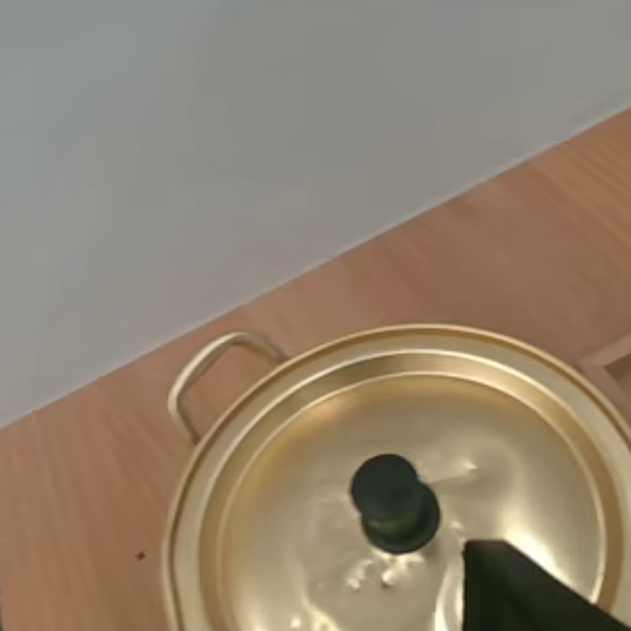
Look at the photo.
- Check whether the width of the black knob is under 4.4 centimetres.
- Yes.
- Quick one: depth of the black knob? No need to be exact. Write numbers in words.
- Twenty-six centimetres.
